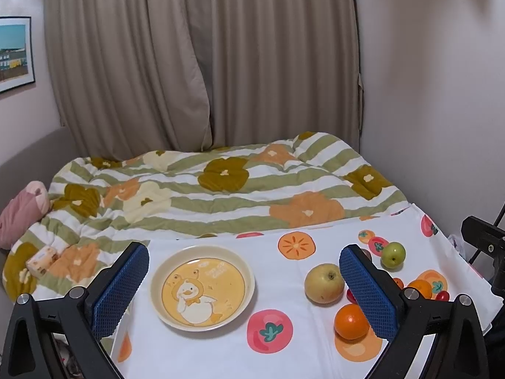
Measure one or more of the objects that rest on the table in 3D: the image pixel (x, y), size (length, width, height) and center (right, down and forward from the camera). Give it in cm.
- green apple: [393, 254], [4.3, 4.0, 4.9], [28.1, 14.3, 37.9] cm

